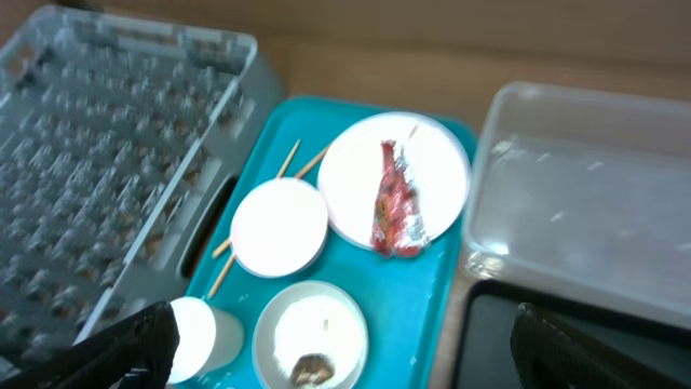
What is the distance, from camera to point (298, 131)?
521 mm

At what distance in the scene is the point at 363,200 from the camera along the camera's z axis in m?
0.45

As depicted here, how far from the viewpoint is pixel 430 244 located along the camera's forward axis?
0.41m

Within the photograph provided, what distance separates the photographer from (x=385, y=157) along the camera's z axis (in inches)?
16.24

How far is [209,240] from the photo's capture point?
0.48m

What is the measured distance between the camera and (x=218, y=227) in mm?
467

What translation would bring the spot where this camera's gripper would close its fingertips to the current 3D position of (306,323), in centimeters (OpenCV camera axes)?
(-4.0, 11.1, 29.6)

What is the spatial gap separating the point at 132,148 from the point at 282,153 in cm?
25.5

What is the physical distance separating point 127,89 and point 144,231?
34.2 cm

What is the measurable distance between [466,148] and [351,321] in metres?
0.25

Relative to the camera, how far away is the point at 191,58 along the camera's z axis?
57.4 cm

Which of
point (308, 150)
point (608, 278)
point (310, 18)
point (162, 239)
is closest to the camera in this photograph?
point (608, 278)

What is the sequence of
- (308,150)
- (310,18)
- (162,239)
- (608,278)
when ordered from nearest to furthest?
(608,278) < (162,239) < (308,150) < (310,18)

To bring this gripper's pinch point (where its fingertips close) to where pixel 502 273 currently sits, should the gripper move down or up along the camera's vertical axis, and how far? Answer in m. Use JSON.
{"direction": "down", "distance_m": 0.040}

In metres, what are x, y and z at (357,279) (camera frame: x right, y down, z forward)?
(0.018, 0.101, 0.413)

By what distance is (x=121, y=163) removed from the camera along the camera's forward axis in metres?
0.55

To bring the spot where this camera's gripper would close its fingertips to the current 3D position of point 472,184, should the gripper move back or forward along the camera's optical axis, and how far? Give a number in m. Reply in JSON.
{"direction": "forward", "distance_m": 0.228}

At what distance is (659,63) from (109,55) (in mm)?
863

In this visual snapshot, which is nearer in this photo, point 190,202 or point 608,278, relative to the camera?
point 608,278

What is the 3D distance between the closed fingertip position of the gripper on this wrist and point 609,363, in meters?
0.06

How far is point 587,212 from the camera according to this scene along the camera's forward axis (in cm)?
38.7

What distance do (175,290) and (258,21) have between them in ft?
1.50

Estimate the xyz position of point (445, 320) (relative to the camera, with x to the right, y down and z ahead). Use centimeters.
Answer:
(11.1, 13.7, 37.6)

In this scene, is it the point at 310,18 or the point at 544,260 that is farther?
the point at 310,18

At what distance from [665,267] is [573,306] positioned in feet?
0.36

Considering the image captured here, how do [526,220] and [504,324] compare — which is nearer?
[504,324]

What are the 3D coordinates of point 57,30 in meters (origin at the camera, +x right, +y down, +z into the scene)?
(-0.533, -0.304, 0.651)
